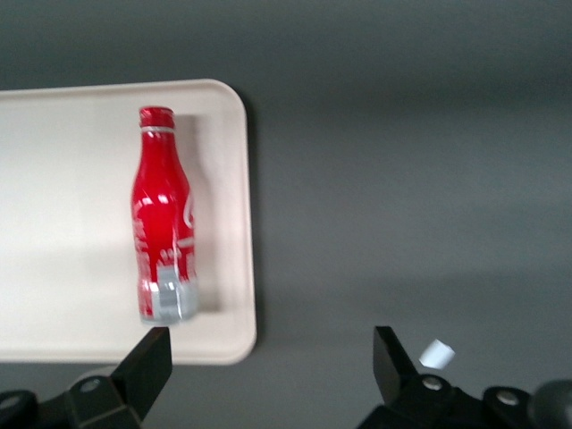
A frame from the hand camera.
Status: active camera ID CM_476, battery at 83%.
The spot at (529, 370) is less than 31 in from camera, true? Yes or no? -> yes
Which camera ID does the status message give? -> CM_476
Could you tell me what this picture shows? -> A red bottle with a silvery lower end lies on a pale tray on a grey surface, with black gripper parts at the bottom edge.
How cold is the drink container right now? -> Can't tell from a photo.
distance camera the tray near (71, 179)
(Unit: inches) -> 13.3
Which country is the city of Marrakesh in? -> Morocco
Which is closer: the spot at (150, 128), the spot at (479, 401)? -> spot at (479, 401)
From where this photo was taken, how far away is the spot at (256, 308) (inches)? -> 13.4
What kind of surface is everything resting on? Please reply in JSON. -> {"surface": "plain, smooth", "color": "dark grey"}
